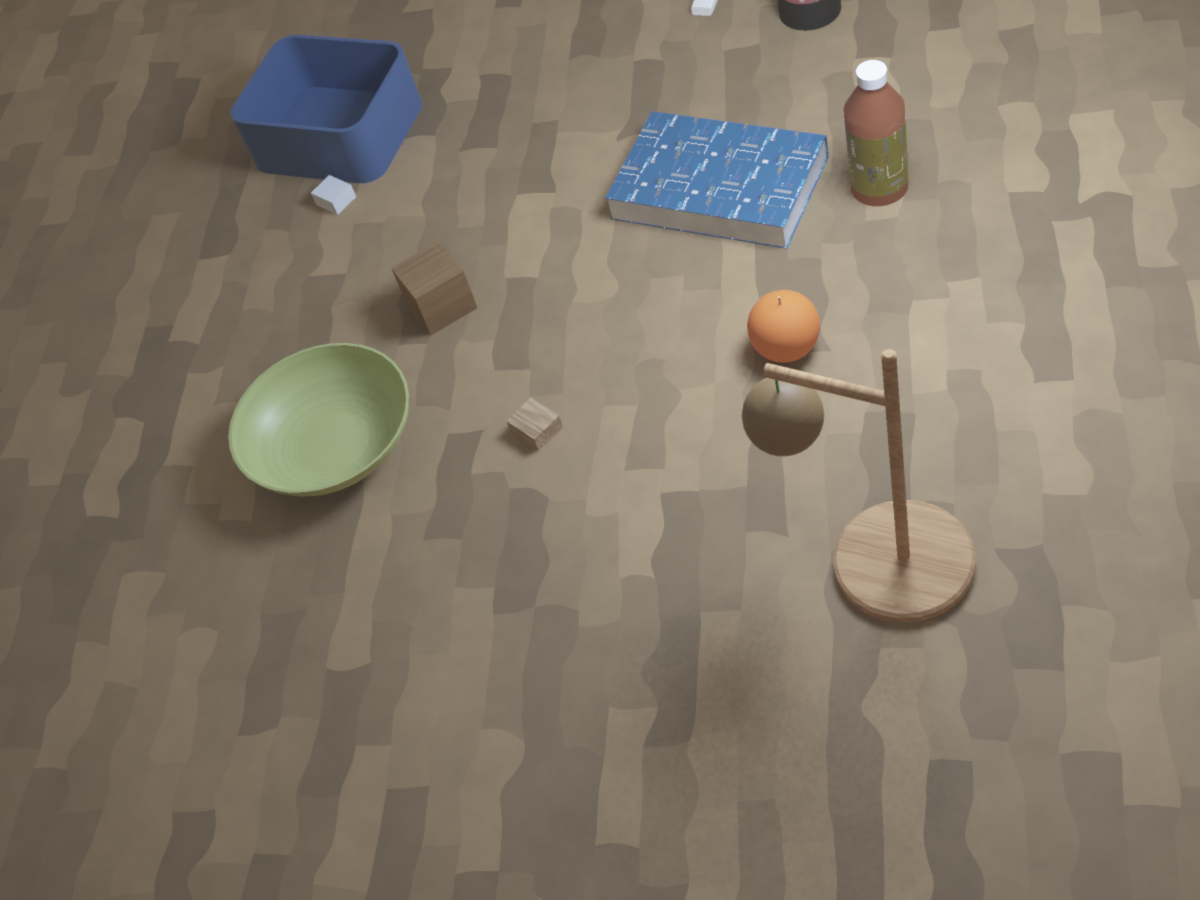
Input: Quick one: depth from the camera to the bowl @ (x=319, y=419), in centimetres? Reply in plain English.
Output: The camera is 167 cm from the bowl @ (x=319, y=419).
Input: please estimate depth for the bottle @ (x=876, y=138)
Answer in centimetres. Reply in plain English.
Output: Around 162 cm.
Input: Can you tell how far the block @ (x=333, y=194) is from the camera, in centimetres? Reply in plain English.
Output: Approximately 185 cm.
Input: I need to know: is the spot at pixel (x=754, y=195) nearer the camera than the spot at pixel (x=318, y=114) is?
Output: Yes.
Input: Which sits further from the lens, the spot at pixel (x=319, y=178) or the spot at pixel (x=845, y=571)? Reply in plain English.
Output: That's the spot at pixel (x=319, y=178).
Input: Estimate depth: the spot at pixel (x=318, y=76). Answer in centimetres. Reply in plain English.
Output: Looks like 199 cm.
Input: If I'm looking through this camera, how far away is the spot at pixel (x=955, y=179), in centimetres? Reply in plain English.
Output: Depth: 170 cm.
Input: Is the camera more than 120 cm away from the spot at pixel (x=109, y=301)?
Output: Yes.
